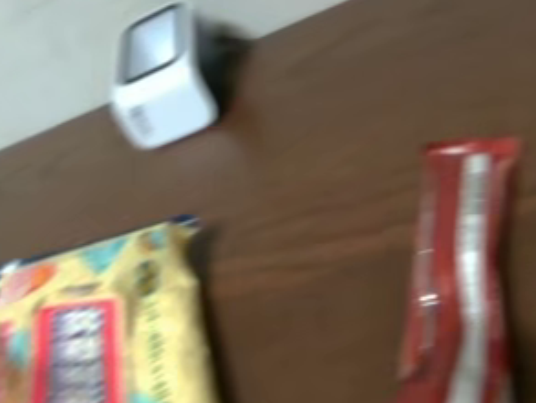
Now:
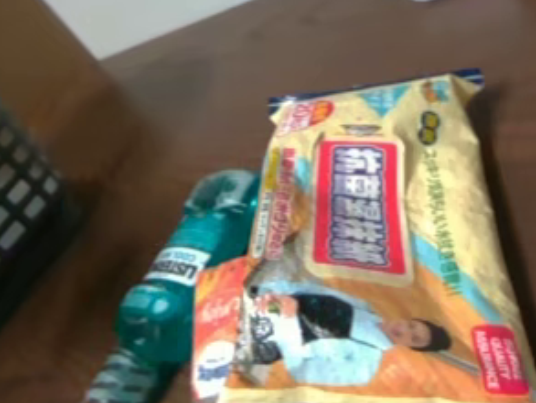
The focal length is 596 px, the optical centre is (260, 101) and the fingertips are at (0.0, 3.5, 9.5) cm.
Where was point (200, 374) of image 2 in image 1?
out of view
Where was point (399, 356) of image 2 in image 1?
out of view
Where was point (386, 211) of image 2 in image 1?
[104, 372]
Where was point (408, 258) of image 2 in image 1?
out of view
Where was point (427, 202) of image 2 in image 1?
[145, 354]
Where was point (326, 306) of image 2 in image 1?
out of view
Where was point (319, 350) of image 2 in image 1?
out of view
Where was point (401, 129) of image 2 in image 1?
[120, 283]
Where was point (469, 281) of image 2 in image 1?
out of view
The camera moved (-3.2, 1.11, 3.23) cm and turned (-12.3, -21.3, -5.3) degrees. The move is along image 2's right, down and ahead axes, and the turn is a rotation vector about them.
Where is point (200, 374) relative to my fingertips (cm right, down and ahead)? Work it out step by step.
Same point in image 1: out of view, so can't triangulate
Estimated depth: about 30.6 cm
Right of the camera = (x - centre x) * depth / focal length = (200 - 260) * 30.6 / 596 = -3.1 cm
Down from the camera = (y - centre y) * depth / focal length = (374 - 101) * 30.6 / 596 = 14.0 cm
Offset = (right, down, depth) - fingertips = (-3.1, 14.0, 30.6) - (0.0, 3.5, 9.5) = (-3.1, 10.5, 21.1) cm
If I closed now, would that point be between the fingertips? no
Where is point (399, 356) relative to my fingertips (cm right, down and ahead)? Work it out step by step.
Same point in image 1: out of view, so can't triangulate
Estimated depth: about 22.9 cm
Right of the camera = (x - centre x) * depth / focal length = (399 - 260) * 22.9 / 596 = 5.3 cm
Down from the camera = (y - centre y) * depth / focal length = (356 - 101) * 22.9 / 596 = 9.8 cm
Offset = (right, down, depth) - fingertips = (5.3, 9.8, 22.9) - (0.0, 3.5, 9.5) = (5.3, 6.3, 13.4) cm
If I closed now, would that point be between the fingertips? no
